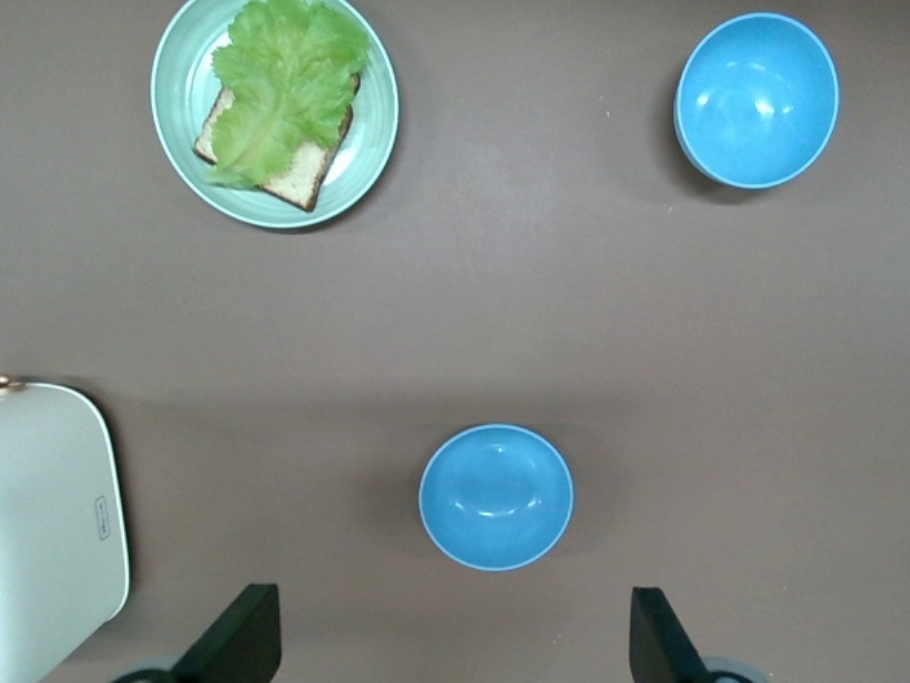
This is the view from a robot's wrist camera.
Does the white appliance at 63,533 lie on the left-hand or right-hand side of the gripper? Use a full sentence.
Measured against the claw, the white appliance at 63,533 lies left.

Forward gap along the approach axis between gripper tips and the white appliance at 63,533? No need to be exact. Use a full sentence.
Only counting the approach direction, the white appliance at 63,533 is forward of the fingertip plane by 29 centimetres.

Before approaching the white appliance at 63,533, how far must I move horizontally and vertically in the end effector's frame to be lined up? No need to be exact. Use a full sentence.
The sideways and vertical offset from the gripper's axis to the white appliance at 63,533 is 33 centimetres to the left and 9 centimetres down.

